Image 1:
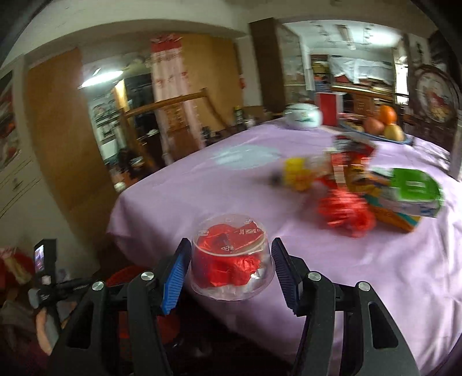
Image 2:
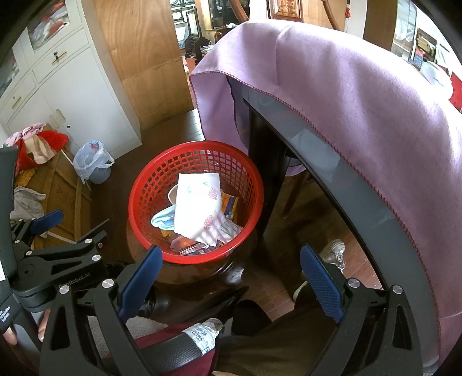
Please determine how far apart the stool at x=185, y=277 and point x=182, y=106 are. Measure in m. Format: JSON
{"value_m": 1.501}
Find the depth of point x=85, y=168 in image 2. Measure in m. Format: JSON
{"value_m": 0.773}
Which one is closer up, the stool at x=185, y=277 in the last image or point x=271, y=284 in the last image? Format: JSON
{"value": "stool at x=185, y=277 in the last image"}
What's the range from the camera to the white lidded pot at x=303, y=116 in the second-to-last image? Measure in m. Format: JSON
{"value_m": 0.542}
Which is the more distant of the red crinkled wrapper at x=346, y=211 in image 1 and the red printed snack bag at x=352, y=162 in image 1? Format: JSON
{"value": "red printed snack bag"}
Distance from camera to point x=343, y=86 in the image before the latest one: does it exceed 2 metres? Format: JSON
{"value": true}
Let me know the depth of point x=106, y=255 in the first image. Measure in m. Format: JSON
{"value_m": 1.223}
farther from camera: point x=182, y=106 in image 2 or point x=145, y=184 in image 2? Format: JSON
{"value": "point x=182, y=106 in image 2"}
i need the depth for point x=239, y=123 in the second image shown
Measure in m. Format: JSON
{"value_m": 0.308}
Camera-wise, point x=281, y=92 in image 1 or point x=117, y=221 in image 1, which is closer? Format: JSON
{"value": "point x=117, y=221 in image 1"}
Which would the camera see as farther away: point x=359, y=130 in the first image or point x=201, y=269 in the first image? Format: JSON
{"value": "point x=359, y=130 in the first image"}
